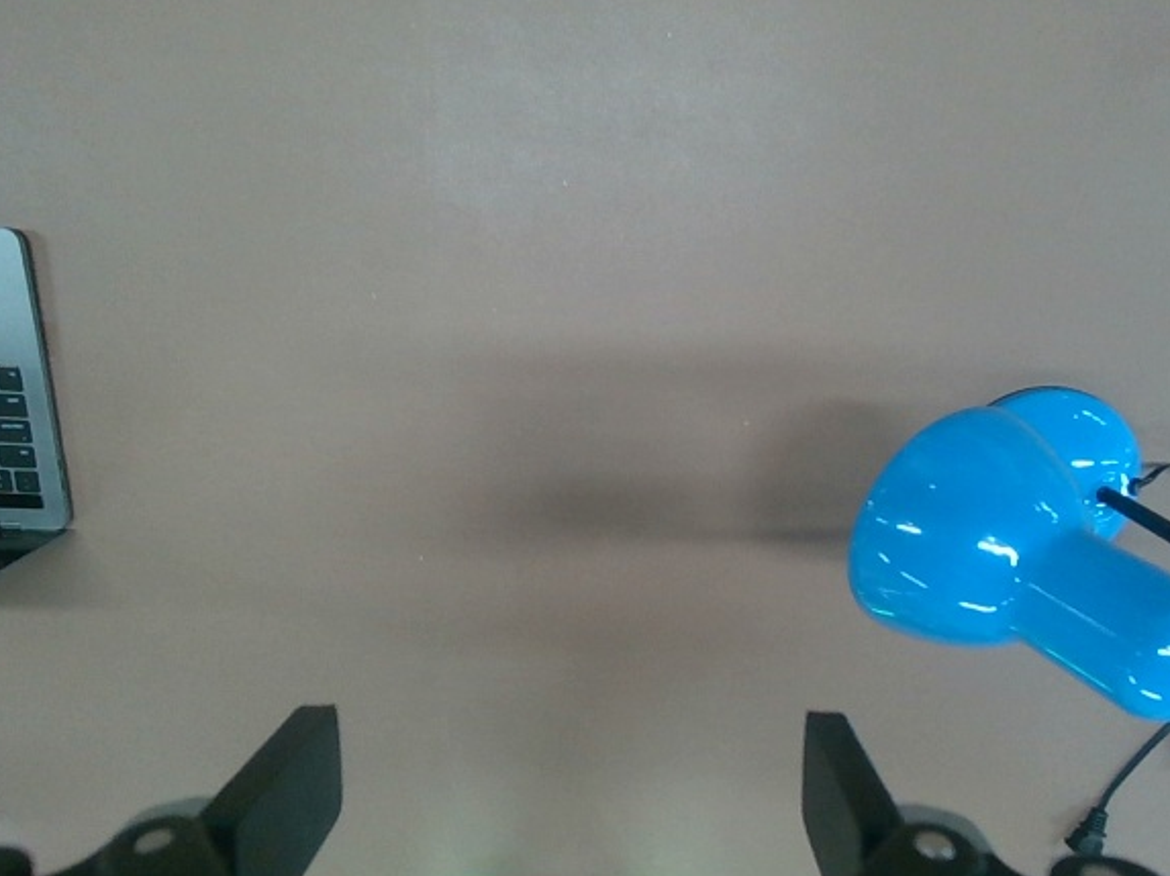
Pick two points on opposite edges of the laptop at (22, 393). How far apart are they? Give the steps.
Physical size: about 21.9 cm
Opposite edges: (22, 237), (22, 556)
Apparent size = 556 - 237 = 319 px
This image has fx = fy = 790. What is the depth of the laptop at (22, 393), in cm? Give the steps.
Depth = focal length * physical size / apparent size = 790 * 21.9 / 319 = 54.2 cm
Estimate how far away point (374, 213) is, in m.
0.512
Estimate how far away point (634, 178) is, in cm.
50.6
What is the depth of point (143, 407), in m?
0.547
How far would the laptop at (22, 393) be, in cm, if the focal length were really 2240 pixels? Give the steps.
Depth = focal length * physical size / apparent size = 2240 * 21.9 / 319 = 153.8 cm
